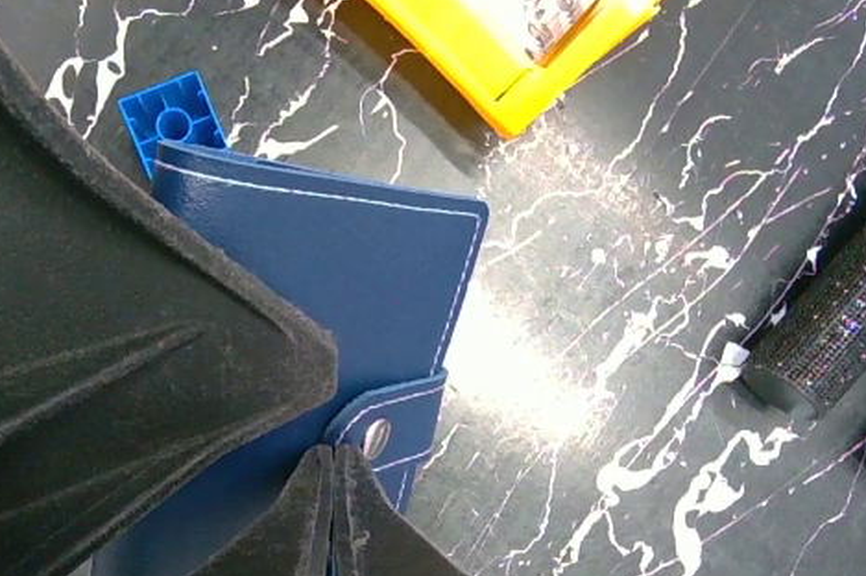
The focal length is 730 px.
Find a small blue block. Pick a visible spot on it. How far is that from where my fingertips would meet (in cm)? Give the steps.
Where the fingertips would meet: at (335, 467), depth ~ 14.9 cm
Small blue block: at (176, 109), depth ~ 26.9 cm
Ahead = object depth - fingertip depth = 26.9 - 14.9 = 12.0 cm
Right of the fingertips ~ -6.1 cm
Down from the fingertips ~ -11.7 cm
Distance = sqrt(ahead**2 + right**2 + down**2) = sqrt(12.0**2 + (-6.1)**2 + (-11.7)**2) = 17.8 cm
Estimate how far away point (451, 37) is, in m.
0.28
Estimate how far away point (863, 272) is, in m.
0.30
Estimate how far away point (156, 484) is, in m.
0.11
